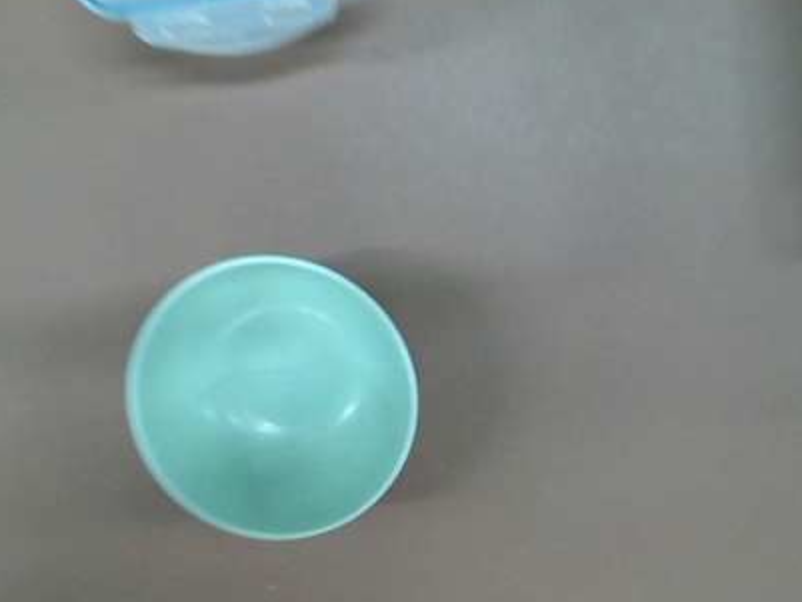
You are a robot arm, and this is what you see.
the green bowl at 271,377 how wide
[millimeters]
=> 135
